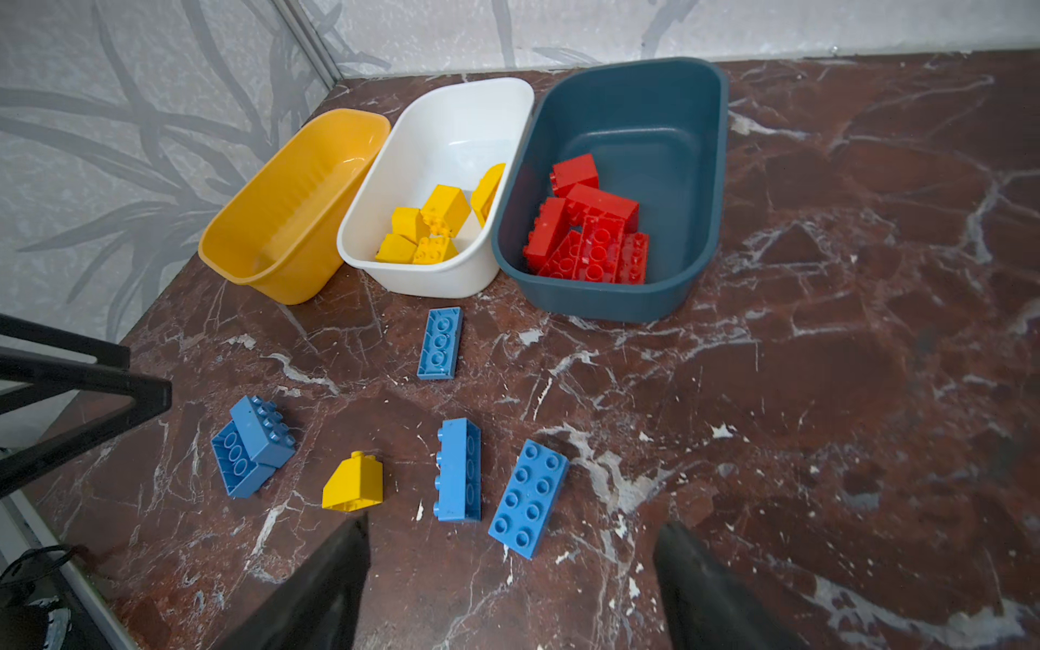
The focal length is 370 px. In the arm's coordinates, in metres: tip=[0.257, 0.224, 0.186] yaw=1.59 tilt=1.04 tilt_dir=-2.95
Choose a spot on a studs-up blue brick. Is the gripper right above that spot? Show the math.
Studs-up blue brick: at (532, 491)
Where the gripper would land: (580, 554)
Gap right in the image ≈ -0.026 m
Gap up in the image ≈ 0.035 m
Image right, in the arm's axes = (cos(yaw), sin(yaw)) = (cos(1.59), sin(1.59)) = (-0.019, 1.000)
Image up, in the arm's axes = (-sin(yaw), cos(yaw)) = (-1.000, -0.019)
Move = gap right × image right + gap up × image up = -0.026 × (-0.019, 1.000) + 0.035 × (-1.000, -0.019) = (-0.035, -0.027) m
Goal = tip + move = (0.257, 0.224) + (-0.035, -0.027) = (0.222, 0.197) m
Length of the move = √((-0.035)² + (-0.027)²) = 0.044 m
Lined up (within 0.02 m)? 0.044 ≥ 0.02, so no
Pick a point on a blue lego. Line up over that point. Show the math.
Blue lego: at (265, 436)
Where the gripper would land: (580, 554)
Gap right in the image ≈ -0.255 m
Gap up in the image ≈ 0.086 m
Image right, in the arm's axes = (cos(yaw), sin(yaw)) = (cos(1.59), sin(1.59)) = (-0.019, 1.000)
Image up, in the arm's axes = (-sin(yaw), cos(yaw)) = (-1.000, -0.019)
Move = gap right × image right + gap up × image up = -0.255 × (-0.019, 1.000) + 0.086 × (-1.000, -0.019) = (-0.081, -0.257) m
Goal = tip + move = (0.257, 0.224) + (-0.081, -0.257) = (0.176, -0.033) m
Length of the move = √((-0.081)² + (-0.257)²) = 0.269 m
Already lined up (within 0.02 m)? 0.269 ≥ 0.02, so no
